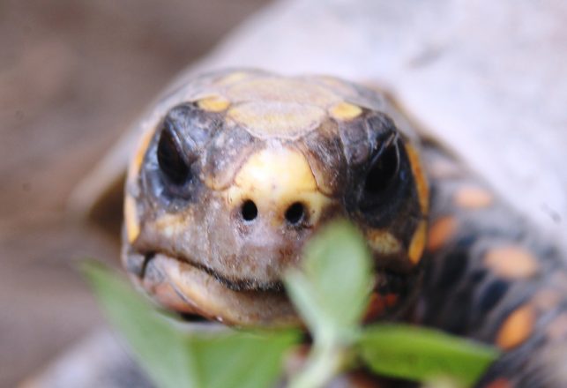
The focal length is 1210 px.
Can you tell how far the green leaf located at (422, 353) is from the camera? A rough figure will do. Approximately 16 cm.
